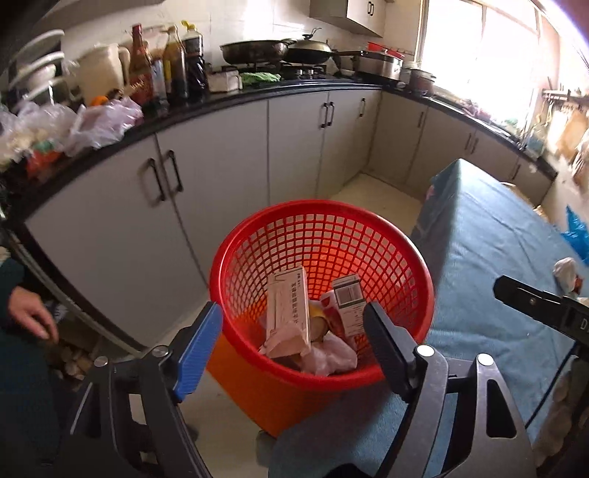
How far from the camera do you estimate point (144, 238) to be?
54.4 centimetres

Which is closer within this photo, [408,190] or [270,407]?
[270,407]

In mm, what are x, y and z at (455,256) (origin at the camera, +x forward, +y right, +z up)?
(220, 194, -15)

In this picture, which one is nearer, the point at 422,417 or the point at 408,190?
the point at 422,417

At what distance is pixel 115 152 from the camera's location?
354 millimetres

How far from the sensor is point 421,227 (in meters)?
0.69

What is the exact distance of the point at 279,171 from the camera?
90.2cm

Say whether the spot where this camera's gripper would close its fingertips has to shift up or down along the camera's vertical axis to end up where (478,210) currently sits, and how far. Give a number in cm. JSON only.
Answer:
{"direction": "up", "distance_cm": 9.5}

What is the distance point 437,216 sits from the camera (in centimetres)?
37.3

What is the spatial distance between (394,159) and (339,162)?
57.8 centimetres

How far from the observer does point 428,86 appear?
4.079 ft

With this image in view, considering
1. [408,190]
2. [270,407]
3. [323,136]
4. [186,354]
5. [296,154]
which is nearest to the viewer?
[186,354]

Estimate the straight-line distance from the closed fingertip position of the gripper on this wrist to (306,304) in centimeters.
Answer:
11.7

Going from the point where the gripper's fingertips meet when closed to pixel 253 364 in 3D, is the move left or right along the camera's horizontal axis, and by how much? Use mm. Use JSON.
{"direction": "left", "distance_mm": 27}

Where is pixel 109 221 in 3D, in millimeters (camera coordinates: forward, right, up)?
(424, -457, 58)

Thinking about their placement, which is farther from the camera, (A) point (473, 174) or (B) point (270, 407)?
(A) point (473, 174)

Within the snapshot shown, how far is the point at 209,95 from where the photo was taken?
52.0 centimetres

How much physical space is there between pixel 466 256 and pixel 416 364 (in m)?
0.23

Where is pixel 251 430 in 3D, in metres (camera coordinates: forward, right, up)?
(0.609, -0.150, -0.679)

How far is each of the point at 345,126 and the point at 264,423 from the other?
1311 mm

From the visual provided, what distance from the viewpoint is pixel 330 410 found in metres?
0.18

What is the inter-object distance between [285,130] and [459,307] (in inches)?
32.10

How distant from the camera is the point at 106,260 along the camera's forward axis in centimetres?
45.9

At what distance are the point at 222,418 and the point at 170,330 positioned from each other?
1.416 feet

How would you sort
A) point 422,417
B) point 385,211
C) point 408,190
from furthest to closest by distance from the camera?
point 408,190 → point 385,211 → point 422,417

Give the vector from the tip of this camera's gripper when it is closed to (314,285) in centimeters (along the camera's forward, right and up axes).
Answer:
(19.1, 3.0, -2.5)

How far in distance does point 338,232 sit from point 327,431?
0.743ft
